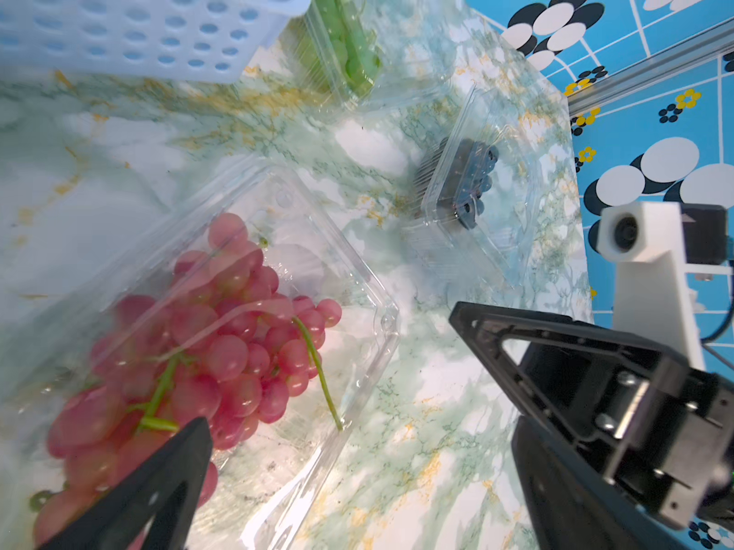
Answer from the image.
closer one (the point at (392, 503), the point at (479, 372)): the point at (392, 503)
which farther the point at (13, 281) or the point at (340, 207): the point at (340, 207)
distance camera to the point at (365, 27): 0.288 meters
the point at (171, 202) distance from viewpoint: 0.175 meters
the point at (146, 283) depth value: 0.165 meters
